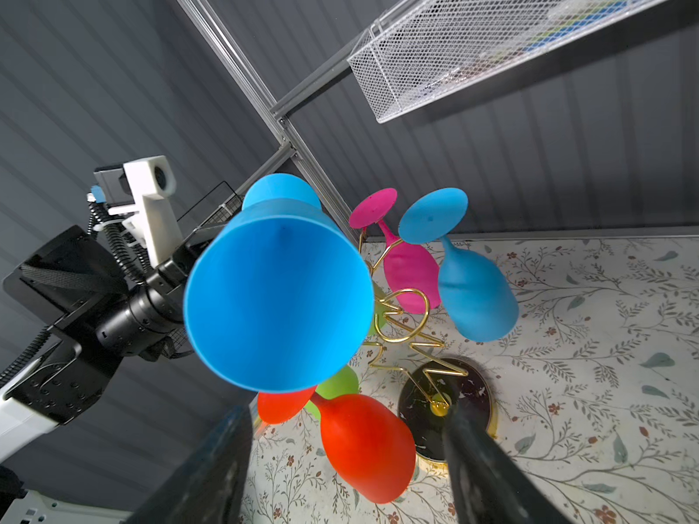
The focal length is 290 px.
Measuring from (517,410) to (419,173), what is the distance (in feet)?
1.639

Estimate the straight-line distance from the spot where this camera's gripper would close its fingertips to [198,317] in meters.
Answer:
0.078

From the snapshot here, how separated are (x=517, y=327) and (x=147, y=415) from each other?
0.813m

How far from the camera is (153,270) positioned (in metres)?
0.239

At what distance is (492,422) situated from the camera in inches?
16.45

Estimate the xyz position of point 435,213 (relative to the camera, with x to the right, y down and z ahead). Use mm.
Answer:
(89, -47, 304)

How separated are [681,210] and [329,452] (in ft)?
2.026

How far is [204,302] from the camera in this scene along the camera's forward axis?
5.34 inches

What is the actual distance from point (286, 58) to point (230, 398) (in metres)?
0.830

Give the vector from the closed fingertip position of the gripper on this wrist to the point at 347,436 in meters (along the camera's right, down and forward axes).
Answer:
(-0.001, 0.103, 0.181)

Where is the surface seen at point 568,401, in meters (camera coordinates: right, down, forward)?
(0.290, 0.173, 0.394)

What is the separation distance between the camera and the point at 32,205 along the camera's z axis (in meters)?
0.556

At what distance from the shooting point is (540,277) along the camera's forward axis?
536 millimetres

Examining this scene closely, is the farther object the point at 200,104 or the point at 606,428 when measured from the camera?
the point at 200,104

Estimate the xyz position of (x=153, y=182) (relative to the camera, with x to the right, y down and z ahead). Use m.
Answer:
(-0.162, -0.062, 0.242)

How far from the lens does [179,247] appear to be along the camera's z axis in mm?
253

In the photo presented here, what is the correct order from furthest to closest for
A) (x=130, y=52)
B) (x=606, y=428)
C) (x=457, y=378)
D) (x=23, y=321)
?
1. (x=130, y=52)
2. (x=23, y=321)
3. (x=457, y=378)
4. (x=606, y=428)

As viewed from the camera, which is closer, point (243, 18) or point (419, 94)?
point (419, 94)

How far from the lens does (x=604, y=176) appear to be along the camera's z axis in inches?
19.12

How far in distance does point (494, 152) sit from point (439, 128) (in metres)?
0.117

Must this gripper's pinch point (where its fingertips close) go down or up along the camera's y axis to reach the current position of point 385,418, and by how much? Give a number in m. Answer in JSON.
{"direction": "down", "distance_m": 0.096}

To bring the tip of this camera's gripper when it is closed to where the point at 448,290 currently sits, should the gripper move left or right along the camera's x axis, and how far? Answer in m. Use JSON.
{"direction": "right", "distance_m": 0.114}

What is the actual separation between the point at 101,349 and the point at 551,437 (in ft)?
1.714

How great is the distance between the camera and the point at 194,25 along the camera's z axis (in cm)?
71.3

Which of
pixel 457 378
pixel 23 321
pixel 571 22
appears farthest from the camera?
pixel 23 321

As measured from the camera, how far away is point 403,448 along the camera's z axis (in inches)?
11.62
